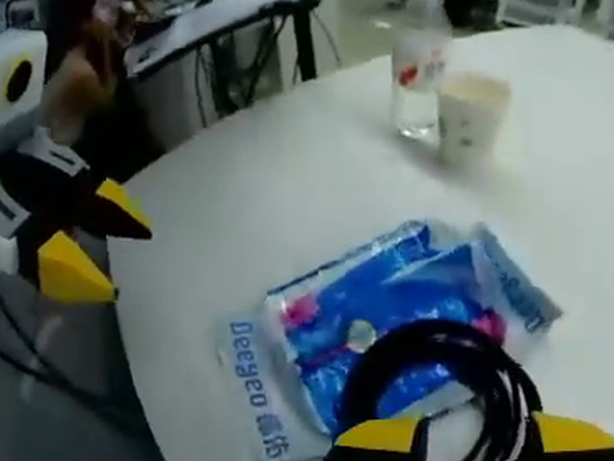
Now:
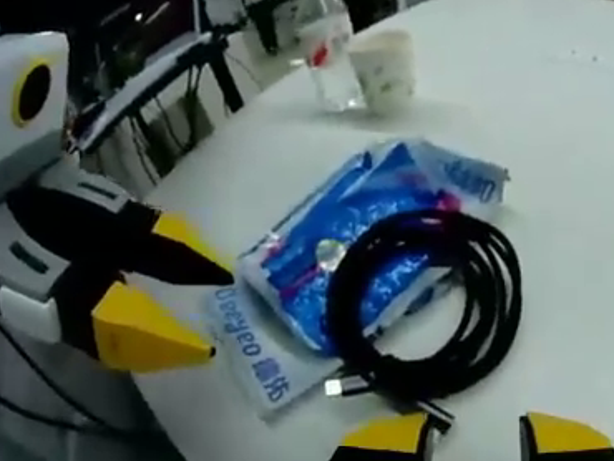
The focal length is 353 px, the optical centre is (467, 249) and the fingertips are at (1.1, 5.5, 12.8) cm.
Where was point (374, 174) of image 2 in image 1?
[428, 267]
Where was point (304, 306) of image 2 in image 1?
[322, 383]
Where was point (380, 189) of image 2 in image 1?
[430, 283]
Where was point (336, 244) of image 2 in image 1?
[369, 328]
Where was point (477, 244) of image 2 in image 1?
[508, 380]
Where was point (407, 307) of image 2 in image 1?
[423, 415]
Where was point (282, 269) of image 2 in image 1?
[308, 340]
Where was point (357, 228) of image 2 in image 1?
[395, 317]
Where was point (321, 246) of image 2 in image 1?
[353, 325]
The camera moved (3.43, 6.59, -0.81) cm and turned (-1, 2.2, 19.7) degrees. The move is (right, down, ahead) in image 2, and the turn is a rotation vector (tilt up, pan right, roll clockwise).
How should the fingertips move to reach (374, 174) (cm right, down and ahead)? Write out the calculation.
Same point in image 1: (428, 267)
Lens distortion: small
Without the rotation = (428, 267) rotated by (1, -2.2, -19.7) degrees = (422, 275)
Parallax in y = 275 − 174 = 101 px
Pixels from centre = 275 − 249 = 26 px
Depth = (focal length × move down − pixels from centre × move ahead) / parallax = (353 × 6.59 − 26 × (-0.81)) / 101 = (2326.27 − (-21.06)) / 101 = 2347.33 / 101 = 23.2 cm
Right of the camera ≈ -6.4 cm
Down from the camera ≈ -5.2 cm
Offset = (right, down, depth) − fingertips = (-6.4, -5.2, 23.2) − (1.1, 5.5, 12.8) = (-7.5, -10.7, 10.4) cm
Would closing now pinch that exact spot? no
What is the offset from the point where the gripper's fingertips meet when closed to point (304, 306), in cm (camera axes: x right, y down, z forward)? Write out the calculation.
Same point in image 1: (322, 383)
Lens distortion: too large to triangulate
Depth by eye ≈ 18.6 cm
Right of the camera ≈ -9.4 cm
Down from the camera ≈ 3.2 cm
Offset = (right, down, depth) − fingertips = (-9.4, 3.2, 18.6) − (1.1, 5.5, 12.8) = (-10.5, -2.3, 5.8) cm
Would closing now pinch that exact spot? no
